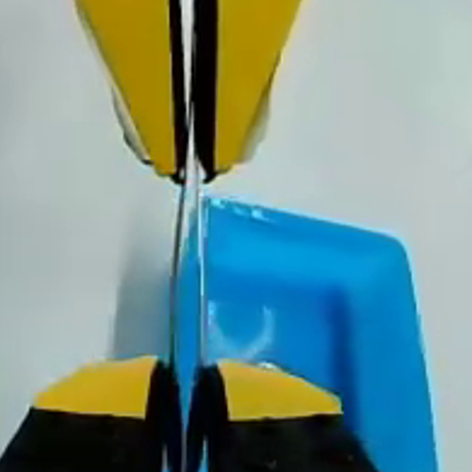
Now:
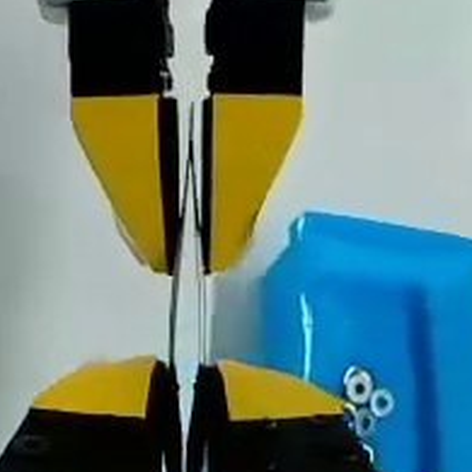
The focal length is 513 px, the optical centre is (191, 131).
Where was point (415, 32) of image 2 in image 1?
[355, 50]
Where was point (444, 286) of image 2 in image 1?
[364, 285]
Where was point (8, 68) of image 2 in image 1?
out of view
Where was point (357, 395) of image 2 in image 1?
hidden
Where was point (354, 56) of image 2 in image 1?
[288, 69]
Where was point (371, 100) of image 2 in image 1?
[302, 110]
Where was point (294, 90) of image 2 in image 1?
moved
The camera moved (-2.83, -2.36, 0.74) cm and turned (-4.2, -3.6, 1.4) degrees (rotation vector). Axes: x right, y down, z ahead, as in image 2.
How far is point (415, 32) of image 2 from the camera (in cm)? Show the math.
Match in image 1: (355, 50)
Lens distortion: too large to triangulate
Depth by eye ≈ 46.0 cm
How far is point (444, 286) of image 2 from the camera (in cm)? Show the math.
Match in image 1: (364, 285)
Lens distortion: too large to triangulate
Depth by eye ≈ 26.4 cm
